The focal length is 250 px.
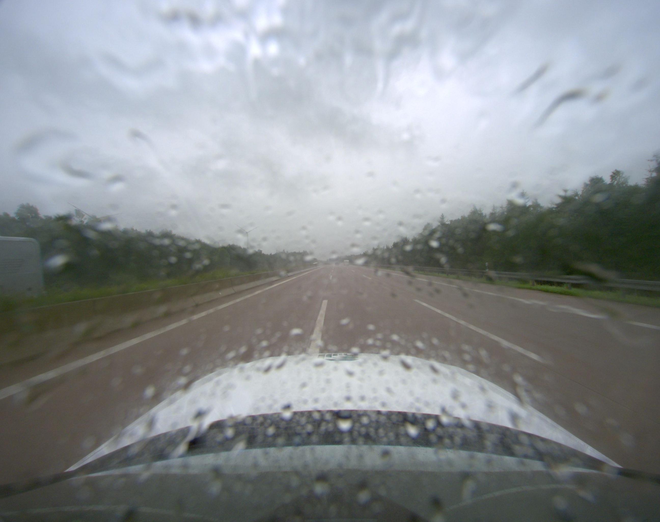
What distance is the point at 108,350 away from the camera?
4.42 meters

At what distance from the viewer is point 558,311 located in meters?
7.04

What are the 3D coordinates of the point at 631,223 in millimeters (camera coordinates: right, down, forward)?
(26244, -3175, 21853)

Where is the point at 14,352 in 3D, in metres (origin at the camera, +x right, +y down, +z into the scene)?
(-5.02, 1.44, 3.87)

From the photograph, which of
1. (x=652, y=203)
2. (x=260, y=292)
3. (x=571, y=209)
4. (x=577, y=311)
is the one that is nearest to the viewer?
(x=577, y=311)

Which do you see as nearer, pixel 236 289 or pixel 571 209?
pixel 236 289

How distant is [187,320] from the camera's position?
262 inches

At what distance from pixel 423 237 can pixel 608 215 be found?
41874mm

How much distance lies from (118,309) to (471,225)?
54.8 metres

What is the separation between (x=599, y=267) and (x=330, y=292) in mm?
28090

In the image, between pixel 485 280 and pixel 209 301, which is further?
pixel 485 280

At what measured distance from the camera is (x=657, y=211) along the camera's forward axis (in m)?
19.1

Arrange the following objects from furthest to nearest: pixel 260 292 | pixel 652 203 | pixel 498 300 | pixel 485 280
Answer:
1. pixel 652 203
2. pixel 485 280
3. pixel 260 292
4. pixel 498 300

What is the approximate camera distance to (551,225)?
90.7ft

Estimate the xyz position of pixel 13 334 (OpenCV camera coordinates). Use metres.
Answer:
(-5.13, 1.19, 3.95)

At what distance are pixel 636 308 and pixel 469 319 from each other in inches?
215

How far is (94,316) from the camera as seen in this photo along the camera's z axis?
17.4 feet

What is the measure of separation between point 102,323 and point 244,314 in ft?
10.2

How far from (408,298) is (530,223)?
33095mm

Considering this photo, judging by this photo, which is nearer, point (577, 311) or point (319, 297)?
point (577, 311)

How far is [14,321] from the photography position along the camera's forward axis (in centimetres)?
397

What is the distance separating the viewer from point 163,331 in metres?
5.58

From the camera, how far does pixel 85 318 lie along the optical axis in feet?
16.7
